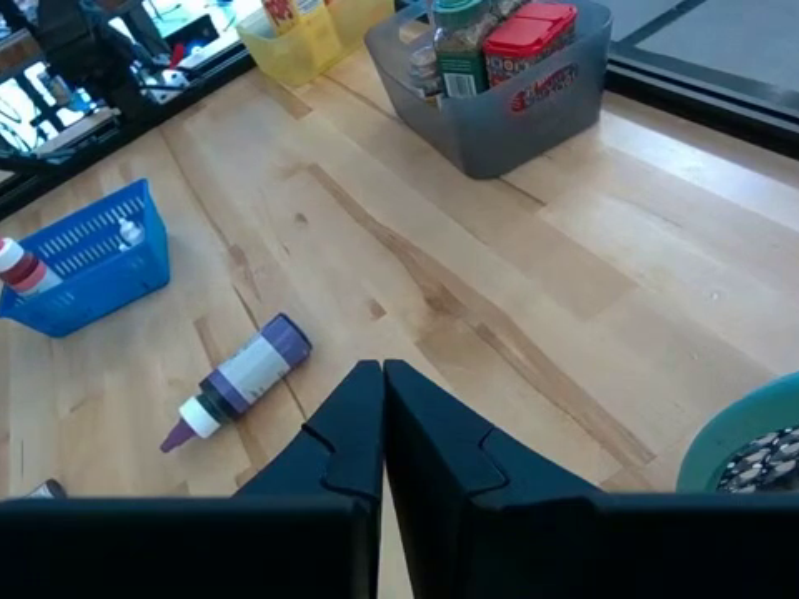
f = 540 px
Straight-line distance, the grey bin at pixel (x=493, y=130) to the purple-capped bottle at pixel (x=273, y=351), in centimeters? Just the number. Answer: 22.9
i wonder if the purple-capped bottle is wider than 4.8 cm
(Y/N) Answer: N
What does the purple-capped bottle measure lengthwise, in centimeters? Just the number. Answer: 12.0
If I'm looking through this camera, how far away is the grey bin, in centimeters? Just the number. Answer: 40.0
How far is the purple-capped bottle from me, looking through this camera, in centimeters? Just the number. Answer: 36.1
